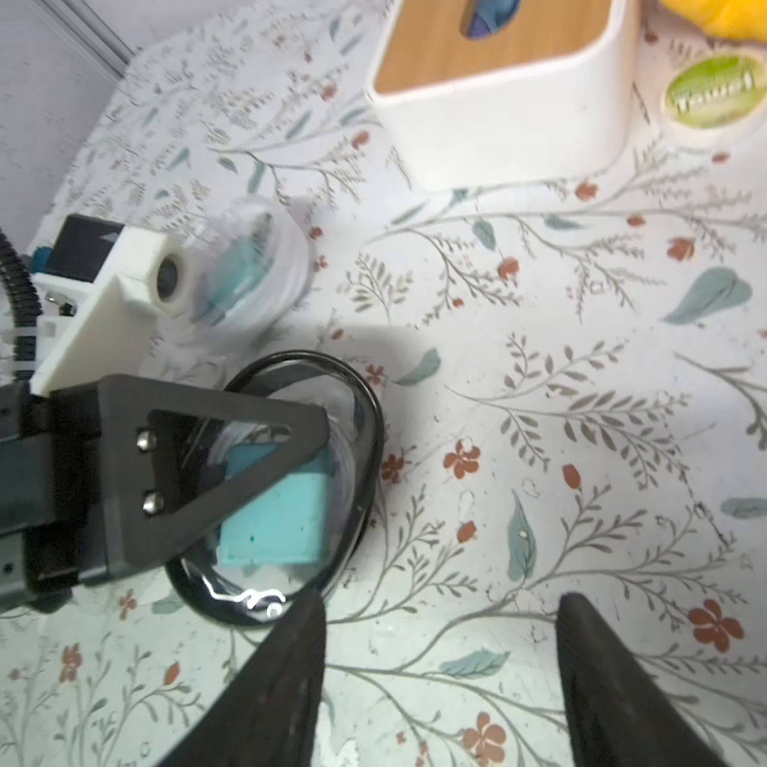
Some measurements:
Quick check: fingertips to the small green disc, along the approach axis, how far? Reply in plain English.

In the pointing direction, the distance still to close between the jaws and the small green disc is 170 mm.

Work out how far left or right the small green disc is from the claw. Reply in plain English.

The side offset from the fingertips to the small green disc works out to 127 mm right.

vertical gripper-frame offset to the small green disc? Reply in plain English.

Looking through the wrist camera, the vertical separation between the gripper's forward line and the small green disc is 110 mm up.

